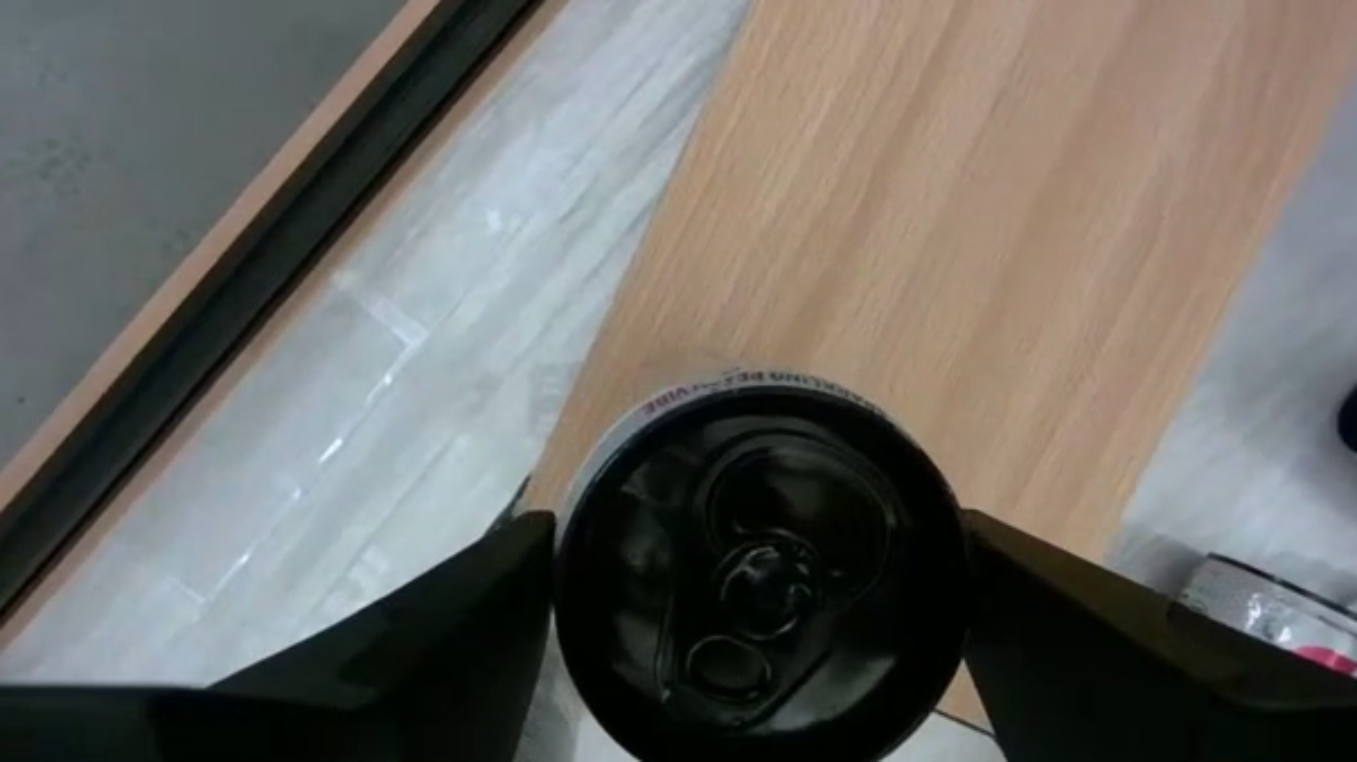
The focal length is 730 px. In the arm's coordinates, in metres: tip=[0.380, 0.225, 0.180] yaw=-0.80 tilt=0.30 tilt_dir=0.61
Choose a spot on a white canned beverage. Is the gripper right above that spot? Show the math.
White canned beverage: pixel (760, 598)
Spot straight below the gripper: (740, 539)
Error right in the picture ≈ 0.000 m
Error up in the picture ≈ -0.004 m
Picture right, in the arm's axes = (cos(yaw), sin(yaw)) = (cos(-0.80), sin(-0.80)) = (0.697, -0.717)
Picture up, in the arm's axes = (-sin(yaw), cos(yaw)) = (0.717, 0.697)
Move = error right × picture right + error up × picture up = 0.000 × (0.697, -0.717) + (-0.004) × (0.717, 0.697) = (-0.003, -0.003) m
Target = tip + move = (0.380, 0.225) + (-0.003, -0.003) = (0.377, 0.222) m
Length of the move = √((-0.003)² + (-0.003)²) = 0.004 m
Lined up (within 0.02 m)? 0.004 < 0.02, so yes
